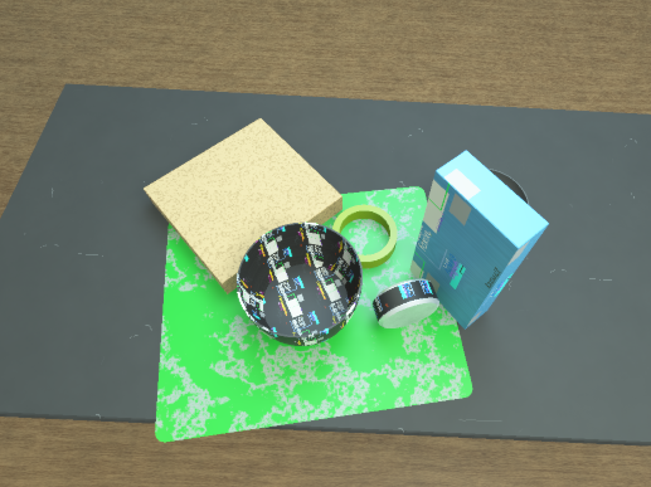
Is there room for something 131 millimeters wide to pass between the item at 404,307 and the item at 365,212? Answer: No.
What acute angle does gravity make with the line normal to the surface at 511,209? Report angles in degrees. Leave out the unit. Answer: 0
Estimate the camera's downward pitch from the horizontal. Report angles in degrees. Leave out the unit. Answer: 62
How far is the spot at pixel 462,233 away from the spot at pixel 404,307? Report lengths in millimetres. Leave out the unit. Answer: 131
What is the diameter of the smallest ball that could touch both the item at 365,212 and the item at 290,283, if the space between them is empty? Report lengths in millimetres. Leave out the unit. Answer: 13
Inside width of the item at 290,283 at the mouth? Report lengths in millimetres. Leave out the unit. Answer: 153
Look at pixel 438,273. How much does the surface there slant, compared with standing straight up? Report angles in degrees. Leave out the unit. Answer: 0
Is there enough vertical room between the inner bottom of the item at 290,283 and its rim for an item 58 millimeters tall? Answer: Yes.
